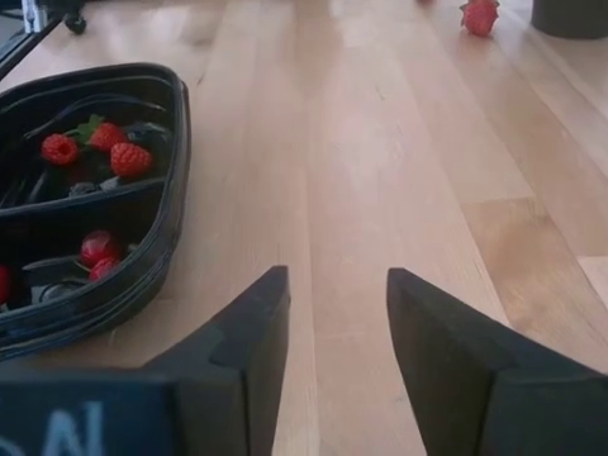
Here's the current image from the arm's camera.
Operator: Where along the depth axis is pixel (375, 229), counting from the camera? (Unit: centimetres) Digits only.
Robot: 24.2
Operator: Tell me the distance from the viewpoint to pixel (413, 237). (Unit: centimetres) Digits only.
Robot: 23.5
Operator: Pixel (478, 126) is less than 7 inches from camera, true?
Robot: no
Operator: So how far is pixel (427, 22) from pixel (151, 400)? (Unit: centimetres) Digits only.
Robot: 49.1
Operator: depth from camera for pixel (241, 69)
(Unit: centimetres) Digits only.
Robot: 40.2
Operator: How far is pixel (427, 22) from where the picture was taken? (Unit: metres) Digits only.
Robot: 0.439
